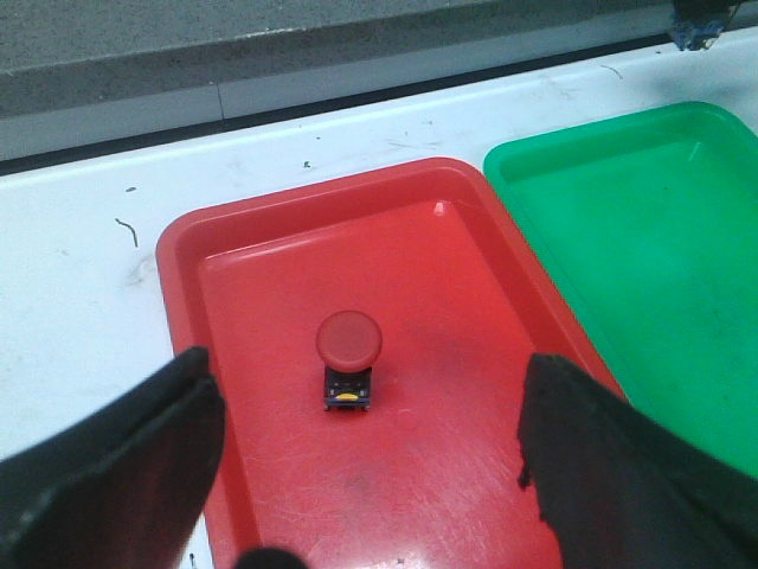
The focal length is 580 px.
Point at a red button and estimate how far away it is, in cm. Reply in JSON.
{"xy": [348, 338], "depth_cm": 32.9}
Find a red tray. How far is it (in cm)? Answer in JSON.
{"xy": [404, 483], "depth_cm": 35.6}
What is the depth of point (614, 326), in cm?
43.3
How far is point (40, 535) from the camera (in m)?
0.061
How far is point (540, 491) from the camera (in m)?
0.108
